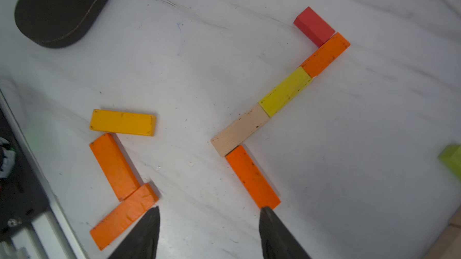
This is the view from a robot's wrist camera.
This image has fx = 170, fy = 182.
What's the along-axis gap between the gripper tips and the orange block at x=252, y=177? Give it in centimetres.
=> 11.7 cm
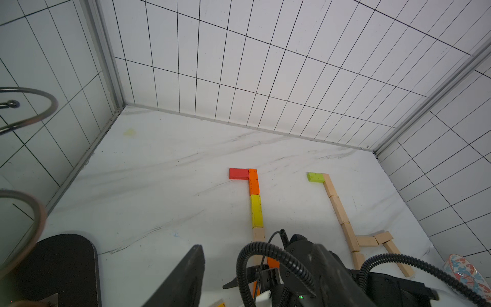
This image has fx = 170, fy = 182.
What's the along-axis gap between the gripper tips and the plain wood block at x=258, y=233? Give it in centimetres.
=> 24.1 cm
